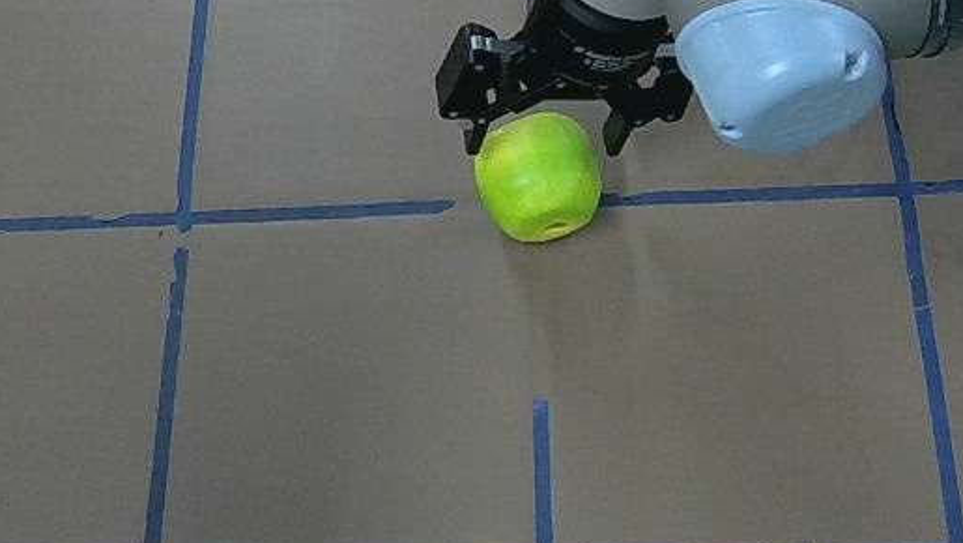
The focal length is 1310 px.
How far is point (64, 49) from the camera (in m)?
0.955
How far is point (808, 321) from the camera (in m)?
0.839
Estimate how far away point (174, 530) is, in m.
0.805
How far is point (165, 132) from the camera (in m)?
0.921
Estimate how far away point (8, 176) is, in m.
0.913
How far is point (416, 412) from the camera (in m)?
0.828
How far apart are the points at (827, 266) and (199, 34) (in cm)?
47.5
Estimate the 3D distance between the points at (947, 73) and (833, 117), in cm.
40.5
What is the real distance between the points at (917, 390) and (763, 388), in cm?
9.5
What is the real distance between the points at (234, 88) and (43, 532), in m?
0.328
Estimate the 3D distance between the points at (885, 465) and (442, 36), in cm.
42.3
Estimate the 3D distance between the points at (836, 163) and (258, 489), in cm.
43.6
